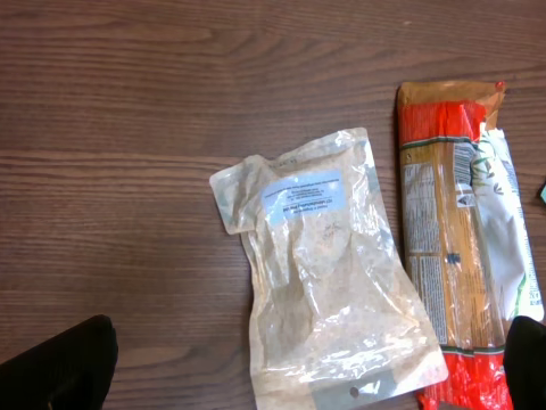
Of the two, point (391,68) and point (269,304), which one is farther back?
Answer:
Point (391,68)
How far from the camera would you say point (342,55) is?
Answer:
14.4 inches
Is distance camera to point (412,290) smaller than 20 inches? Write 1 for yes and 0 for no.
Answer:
1
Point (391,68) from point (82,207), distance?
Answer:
12.5 inches
